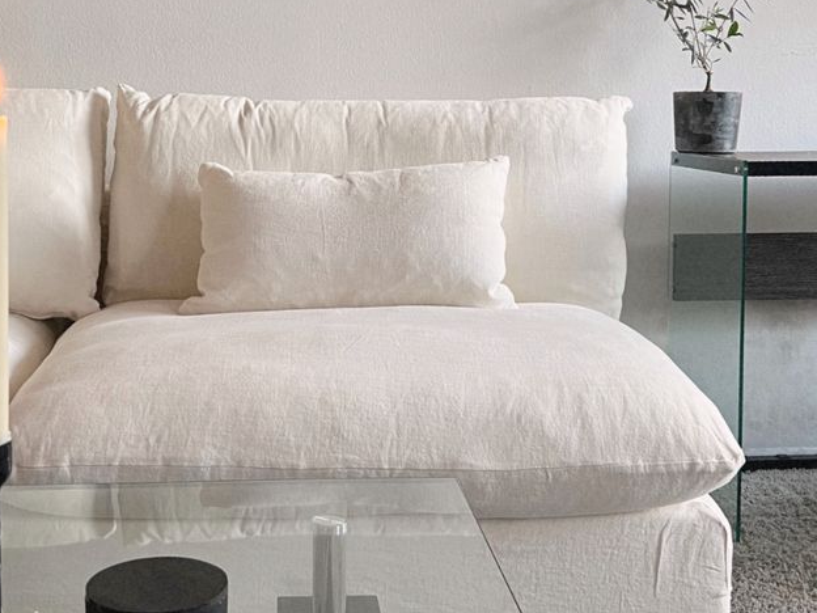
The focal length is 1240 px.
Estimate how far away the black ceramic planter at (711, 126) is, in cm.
251.0
